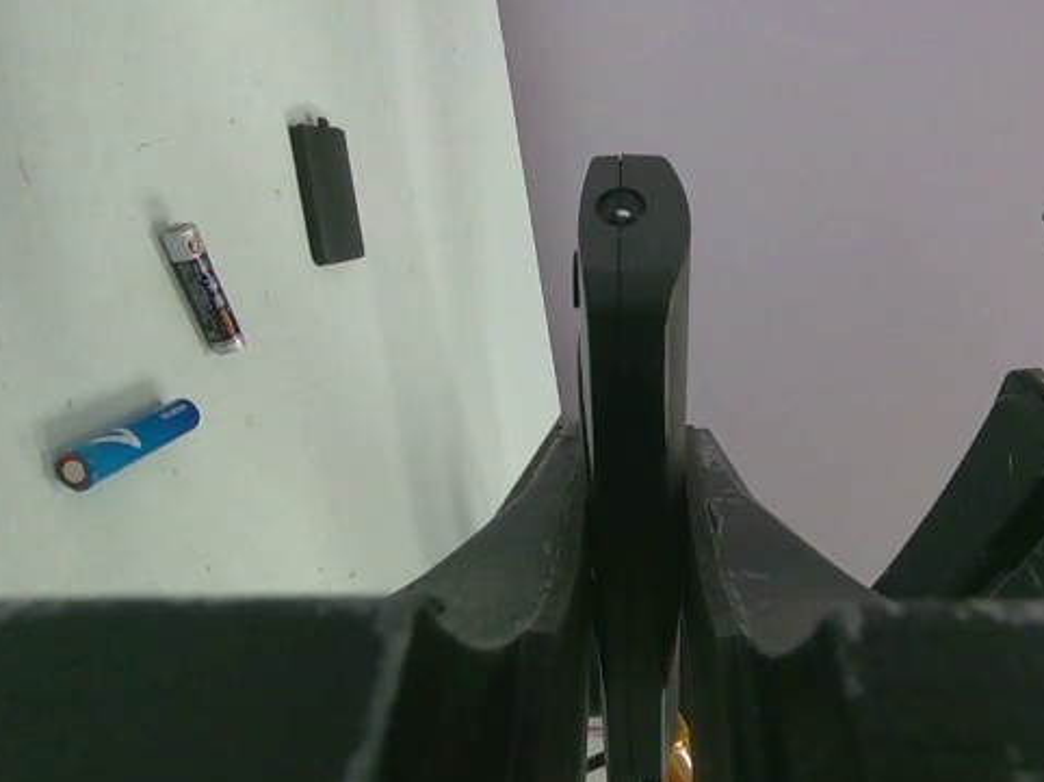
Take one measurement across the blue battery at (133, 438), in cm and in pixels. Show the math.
True span ≈ 4.2 cm
Edges: (60, 480), (193, 404)
Apparent span = √((193 - 60)² + (480 - 404)²) = 153 px
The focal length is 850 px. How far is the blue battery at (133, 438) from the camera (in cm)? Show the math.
Depth = focal length · true span / apparent span = 850 · 4.2 / 153 = 23.3 cm
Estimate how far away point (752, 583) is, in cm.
8.3
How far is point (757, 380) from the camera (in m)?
0.78
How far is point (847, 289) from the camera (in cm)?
75.0
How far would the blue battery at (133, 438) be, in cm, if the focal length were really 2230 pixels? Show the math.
Depth = focal length · true span / apparent span = 2230 · 4.2 / 153 = 61.2 cm
